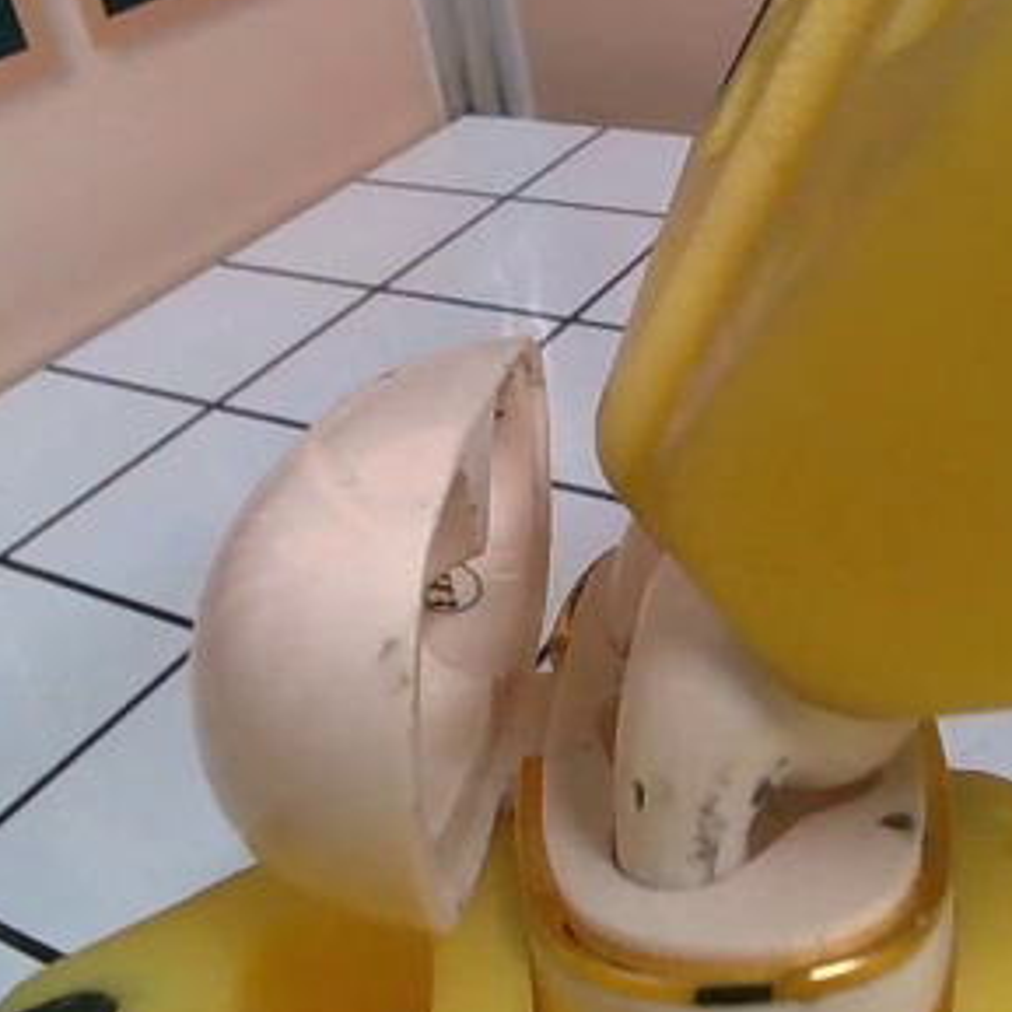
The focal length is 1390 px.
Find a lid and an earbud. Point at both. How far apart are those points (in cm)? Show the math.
Lid: pixel (369, 695), depth ≈ 5.9 cm
Earbud: pixel (709, 737), depth ≈ 6.3 cm
Gap in the image plane ≈ 1.5 cm
Depth gap = 6.3 - 5.9 = 0.4 cm
Distance = √(gap in the image plane² + depth gap²) = √(1.5² + 0.4²) = 1.6 cm
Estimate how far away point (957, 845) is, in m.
0.075
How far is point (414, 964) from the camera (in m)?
0.067
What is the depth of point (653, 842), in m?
0.063
